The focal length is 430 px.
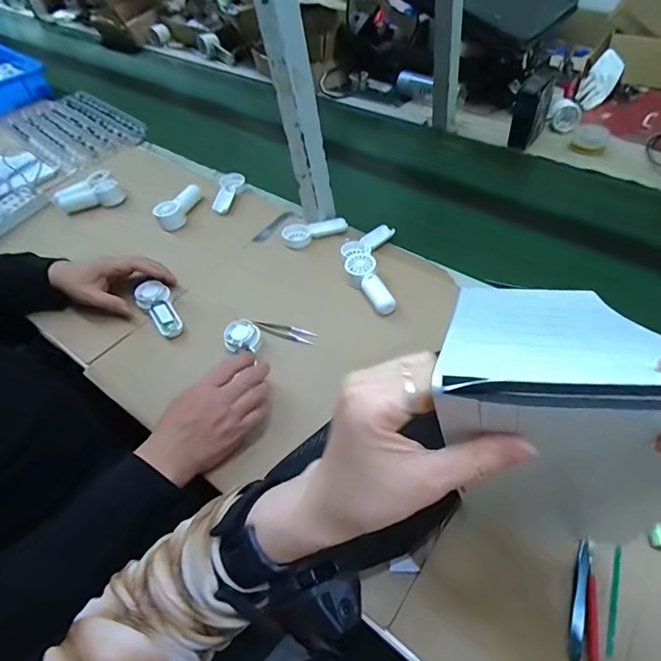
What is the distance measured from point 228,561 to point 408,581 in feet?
0.715

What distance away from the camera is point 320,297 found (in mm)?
733

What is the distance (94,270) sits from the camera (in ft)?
2.192

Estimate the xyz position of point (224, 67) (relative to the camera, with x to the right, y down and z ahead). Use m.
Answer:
(-0.328, -0.843, 1.417)

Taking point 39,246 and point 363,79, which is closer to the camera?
point 39,246

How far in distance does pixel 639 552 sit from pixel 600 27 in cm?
271.5

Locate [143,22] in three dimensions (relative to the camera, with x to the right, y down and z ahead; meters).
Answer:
(-0.620, -1.052, 1.539)

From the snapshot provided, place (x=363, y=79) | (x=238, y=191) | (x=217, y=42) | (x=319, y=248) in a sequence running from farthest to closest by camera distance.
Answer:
(x=217, y=42) → (x=363, y=79) → (x=238, y=191) → (x=319, y=248)

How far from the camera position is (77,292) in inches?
26.64

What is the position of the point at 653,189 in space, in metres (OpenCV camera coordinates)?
(0.621, -0.270, 0.741)

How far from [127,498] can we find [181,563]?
0.345m

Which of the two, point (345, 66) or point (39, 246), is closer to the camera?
point (39, 246)

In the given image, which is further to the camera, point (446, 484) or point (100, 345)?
point (100, 345)

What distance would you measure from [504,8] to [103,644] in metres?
1.184

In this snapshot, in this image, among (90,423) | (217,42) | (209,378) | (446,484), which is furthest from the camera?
(217,42)

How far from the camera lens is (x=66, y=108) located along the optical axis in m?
1.248

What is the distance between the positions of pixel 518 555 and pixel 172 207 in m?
0.753

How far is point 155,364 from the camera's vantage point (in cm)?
70.6

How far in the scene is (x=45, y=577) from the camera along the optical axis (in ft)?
1.768

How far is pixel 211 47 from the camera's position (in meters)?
1.383

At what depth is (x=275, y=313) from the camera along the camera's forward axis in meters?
0.745

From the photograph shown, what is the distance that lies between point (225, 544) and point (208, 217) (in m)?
0.662

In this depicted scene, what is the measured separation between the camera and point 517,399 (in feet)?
0.553
